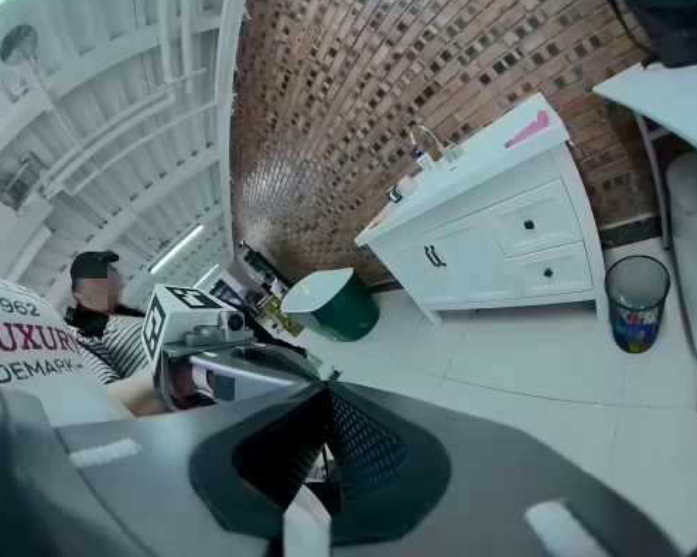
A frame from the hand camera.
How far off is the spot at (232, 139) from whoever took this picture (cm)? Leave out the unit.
206
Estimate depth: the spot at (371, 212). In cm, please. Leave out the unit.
174
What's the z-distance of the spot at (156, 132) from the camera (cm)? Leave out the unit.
127
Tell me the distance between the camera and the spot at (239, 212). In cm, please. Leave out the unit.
365
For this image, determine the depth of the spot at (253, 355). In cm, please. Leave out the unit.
17
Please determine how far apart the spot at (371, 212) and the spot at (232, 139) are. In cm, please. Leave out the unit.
193
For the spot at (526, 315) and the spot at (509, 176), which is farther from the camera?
spot at (526, 315)
